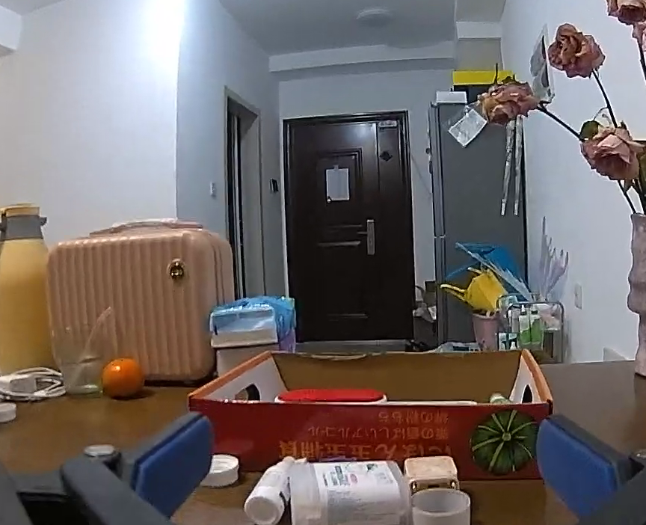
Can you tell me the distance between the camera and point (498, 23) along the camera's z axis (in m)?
3.68

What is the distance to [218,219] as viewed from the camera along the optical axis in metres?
3.79

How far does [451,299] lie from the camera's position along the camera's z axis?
3.33 metres

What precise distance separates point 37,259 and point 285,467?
27.59 inches

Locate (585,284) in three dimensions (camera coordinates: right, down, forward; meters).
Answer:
(0.966, 0.075, 1.900)

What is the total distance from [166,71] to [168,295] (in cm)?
267.2

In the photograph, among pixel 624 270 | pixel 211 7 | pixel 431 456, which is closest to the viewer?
pixel 431 456

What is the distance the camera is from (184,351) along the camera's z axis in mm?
819

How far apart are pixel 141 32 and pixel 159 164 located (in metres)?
0.88

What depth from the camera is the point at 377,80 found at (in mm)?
5052

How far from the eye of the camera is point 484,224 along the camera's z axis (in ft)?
10.67

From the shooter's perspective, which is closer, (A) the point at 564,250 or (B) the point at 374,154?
(A) the point at 564,250

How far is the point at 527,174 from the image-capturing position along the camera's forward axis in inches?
120.39

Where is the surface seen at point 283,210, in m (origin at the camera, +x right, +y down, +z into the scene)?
(-0.375, -0.492, 5.274)

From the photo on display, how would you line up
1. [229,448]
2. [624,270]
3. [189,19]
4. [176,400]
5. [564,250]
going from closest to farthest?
[229,448], [176,400], [624,270], [564,250], [189,19]

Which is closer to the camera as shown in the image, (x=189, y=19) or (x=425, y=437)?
(x=425, y=437)

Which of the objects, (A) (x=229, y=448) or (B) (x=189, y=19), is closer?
(A) (x=229, y=448)

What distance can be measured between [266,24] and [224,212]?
1609 mm

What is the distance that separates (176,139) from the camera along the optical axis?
3115 millimetres

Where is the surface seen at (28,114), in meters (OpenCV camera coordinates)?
(-2.005, -1.005, 3.292)

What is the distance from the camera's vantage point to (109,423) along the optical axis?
2.134 ft

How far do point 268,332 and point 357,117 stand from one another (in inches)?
180.66

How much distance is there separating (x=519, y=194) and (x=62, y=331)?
2904 mm
